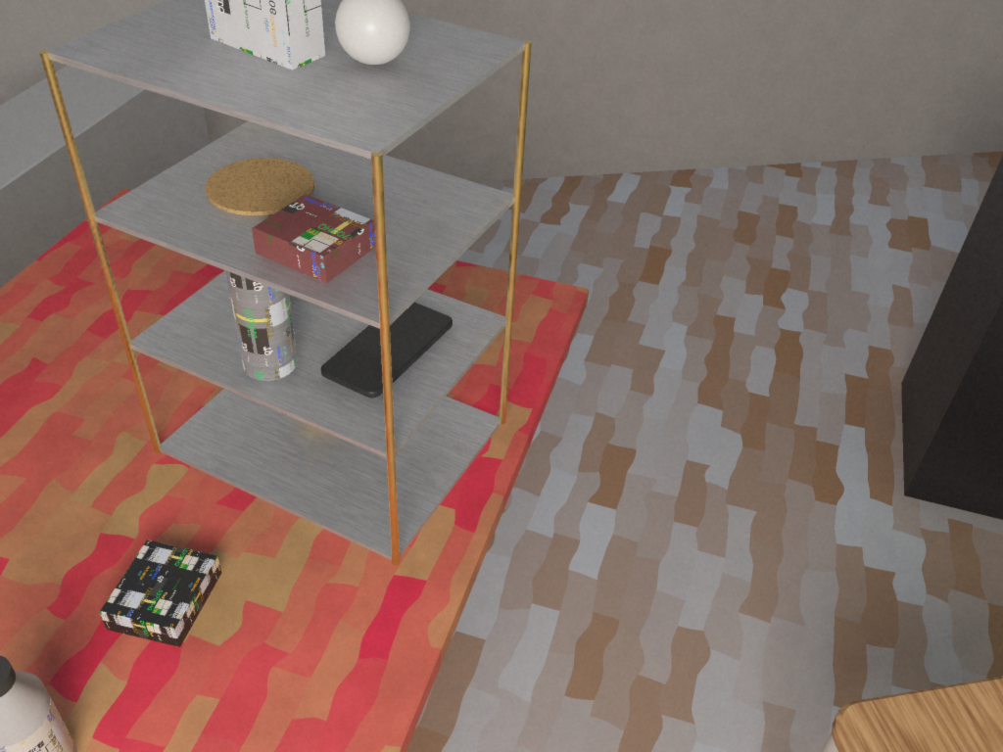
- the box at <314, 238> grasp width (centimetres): 8.9
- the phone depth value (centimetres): 94.5
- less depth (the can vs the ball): ball
